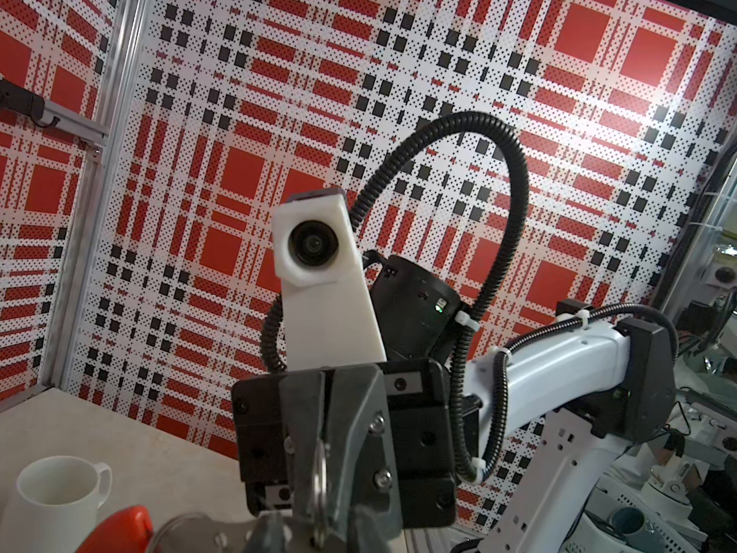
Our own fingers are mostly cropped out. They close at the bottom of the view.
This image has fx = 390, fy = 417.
I need the approach-axis distance from the fingertips to the white mug. A rough figure will do. Tell me briefly.

The white mug: 213 millimetres.

Give me the side offset to the white mug, measured from the fingertips. A rough figure will do. Tell me briefly.

For the white mug: 267 millimetres left.

